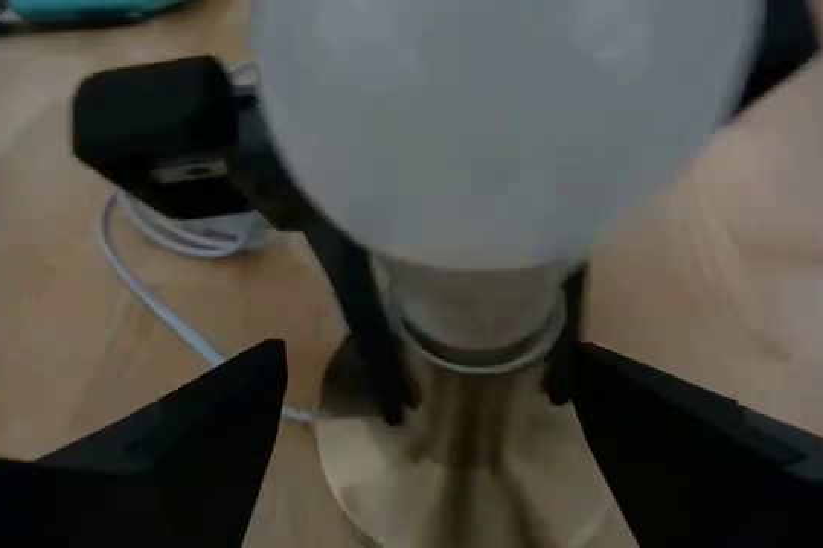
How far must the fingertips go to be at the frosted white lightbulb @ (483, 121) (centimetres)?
6.3 centimetres.
